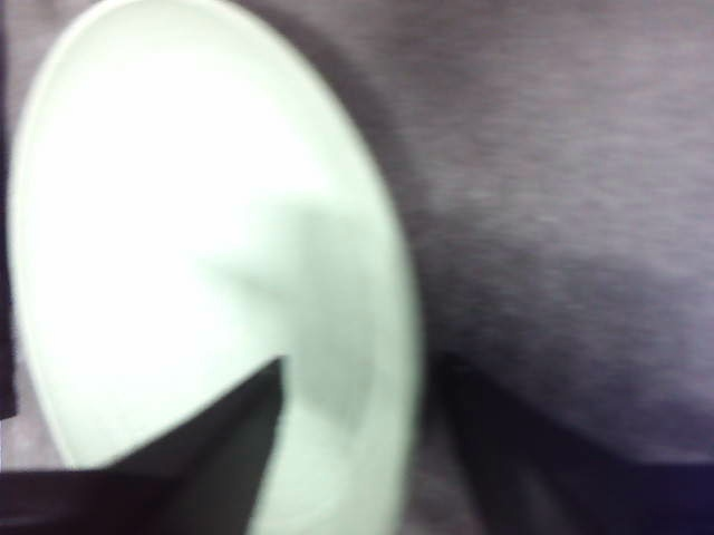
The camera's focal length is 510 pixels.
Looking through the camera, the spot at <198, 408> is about 0.193 m away.
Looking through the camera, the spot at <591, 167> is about 0.109 m away.
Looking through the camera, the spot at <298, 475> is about 0.170 m away.
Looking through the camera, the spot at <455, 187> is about 0.128 m away.
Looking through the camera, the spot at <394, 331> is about 0.134 m away.
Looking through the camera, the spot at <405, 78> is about 0.132 m away.
